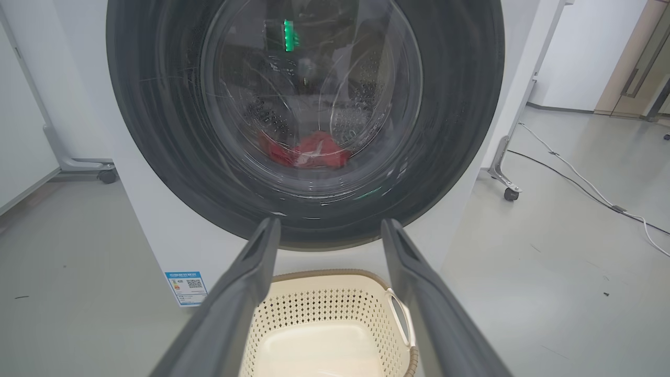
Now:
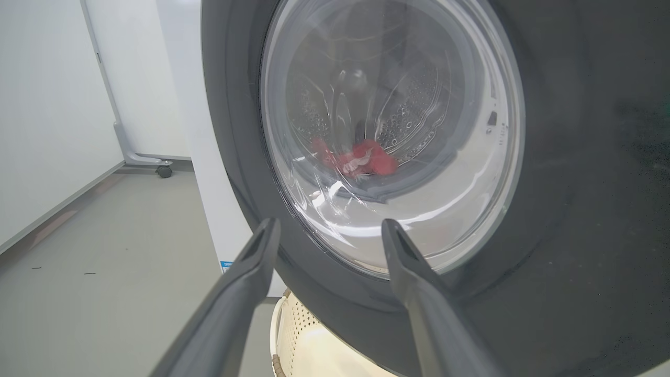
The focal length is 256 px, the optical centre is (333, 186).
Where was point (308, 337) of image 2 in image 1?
[267, 345]
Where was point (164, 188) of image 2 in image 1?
[107, 195]
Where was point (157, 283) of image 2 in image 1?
[100, 301]
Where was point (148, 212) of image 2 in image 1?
[88, 223]
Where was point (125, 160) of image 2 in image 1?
[61, 166]
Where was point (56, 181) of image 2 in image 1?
out of view
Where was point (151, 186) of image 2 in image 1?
[92, 194]
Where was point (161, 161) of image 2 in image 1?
[102, 165]
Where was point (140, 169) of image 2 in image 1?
[79, 175]
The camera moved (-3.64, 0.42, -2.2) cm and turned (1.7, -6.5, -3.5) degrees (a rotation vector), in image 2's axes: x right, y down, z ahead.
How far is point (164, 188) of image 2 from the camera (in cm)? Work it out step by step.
In image 1: (107, 195)
Lens distortion: too large to triangulate
Estimated depth: about 96.5 cm
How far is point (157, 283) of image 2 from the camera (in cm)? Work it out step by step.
In image 1: (100, 301)
Lens distortion: too large to triangulate
Estimated depth: about 60.9 cm
